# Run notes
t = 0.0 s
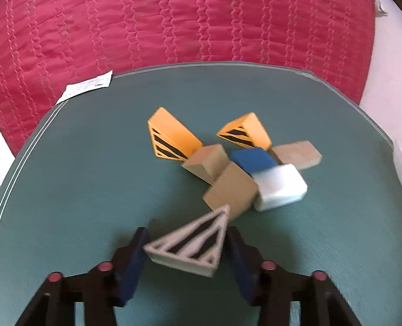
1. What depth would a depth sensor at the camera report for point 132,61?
17.3 inches.
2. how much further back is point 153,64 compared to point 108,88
4.4 inches.
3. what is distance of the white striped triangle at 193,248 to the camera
3.6 inches.
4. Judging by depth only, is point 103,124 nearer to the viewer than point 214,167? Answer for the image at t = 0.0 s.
No.
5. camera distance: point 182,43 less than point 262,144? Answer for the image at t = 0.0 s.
No.
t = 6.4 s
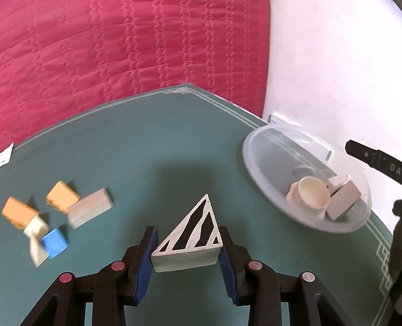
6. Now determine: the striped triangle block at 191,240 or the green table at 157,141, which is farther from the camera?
The green table.
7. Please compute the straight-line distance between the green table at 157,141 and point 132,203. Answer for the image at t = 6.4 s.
5.5 inches.
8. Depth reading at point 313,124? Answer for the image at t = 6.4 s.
30.0 inches.
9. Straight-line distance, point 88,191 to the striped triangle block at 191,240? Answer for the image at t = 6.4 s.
8.2 inches.
